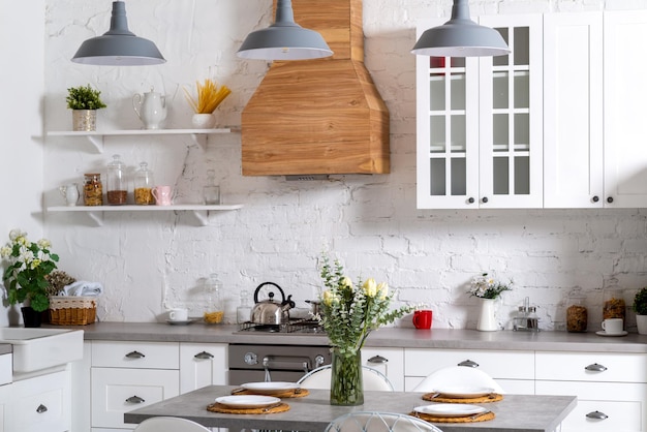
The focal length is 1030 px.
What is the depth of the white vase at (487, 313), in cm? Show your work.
Edges: (487, 298), (487, 331)
True size ≈ 17.0 cm
Apparent size = 331 − 298 = 33 px
Depth = focal length × true size / apparent size = 1030 × 17.0 / 33 = 530.6 cm
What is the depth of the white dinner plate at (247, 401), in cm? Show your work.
Edges: (214, 401), (281, 401)
True size ≈ 23.6 cm
Apparent size = 281 − 214 = 67 px
Depth = focal length × true size / apparent size = 1030 × 23.6 / 67 = 362.8 cm
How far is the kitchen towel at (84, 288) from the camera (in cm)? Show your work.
Edges: (63, 289), (103, 289)
True size ≈ 22.8 cm
Apparent size = 103 − 63 = 40 px
Depth = focal length × true size / apparent size = 1030 × 22.8 / 40 = 587.1 cm
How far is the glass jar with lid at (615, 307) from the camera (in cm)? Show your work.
Edges: (613, 288), (613, 318)
True size ≈ 15.1 cm
Apparent size = 318 − 288 = 30 px
Depth = focal length × true size / apparent size = 1030 × 15.1 / 30 = 518.4 cm
